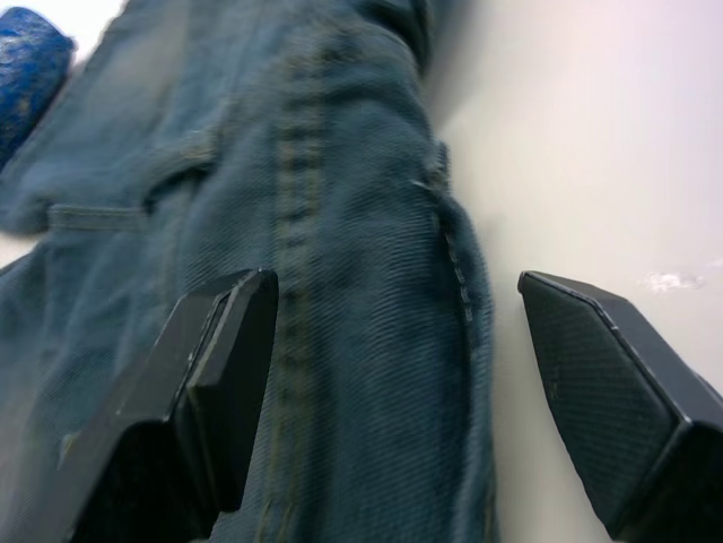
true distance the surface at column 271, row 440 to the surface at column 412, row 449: 35 mm
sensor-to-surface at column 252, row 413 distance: 74 mm
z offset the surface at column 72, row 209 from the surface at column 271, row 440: 88 mm
